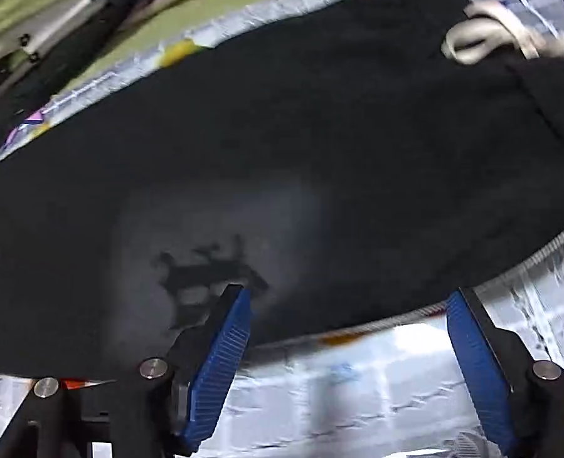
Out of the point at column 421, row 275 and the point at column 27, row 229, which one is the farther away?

The point at column 27, row 229.

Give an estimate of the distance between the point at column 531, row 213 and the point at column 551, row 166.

33 mm.

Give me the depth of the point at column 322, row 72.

306 mm.

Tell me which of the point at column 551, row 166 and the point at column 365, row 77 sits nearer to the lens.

The point at column 551, row 166.

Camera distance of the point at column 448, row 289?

170 mm.

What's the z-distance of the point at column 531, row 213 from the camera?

157 mm.

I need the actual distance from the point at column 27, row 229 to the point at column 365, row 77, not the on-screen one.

334 mm.

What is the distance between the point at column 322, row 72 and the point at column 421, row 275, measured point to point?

204 mm.

